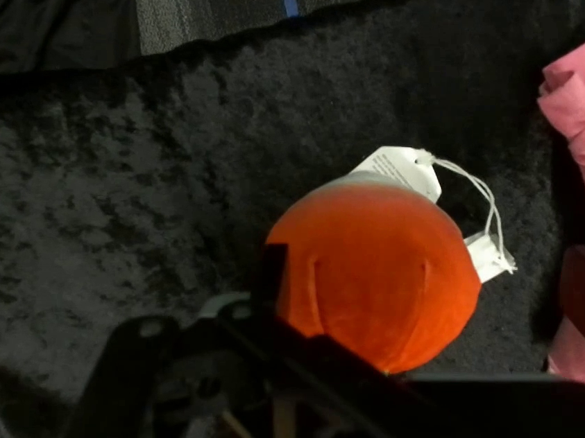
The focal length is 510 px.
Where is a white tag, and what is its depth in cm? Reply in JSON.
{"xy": [392, 159], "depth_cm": 22.3}
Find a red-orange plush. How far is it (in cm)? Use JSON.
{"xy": [379, 290], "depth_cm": 16.9}
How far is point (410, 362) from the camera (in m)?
0.182
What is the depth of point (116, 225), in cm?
22.2
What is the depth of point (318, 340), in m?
0.097
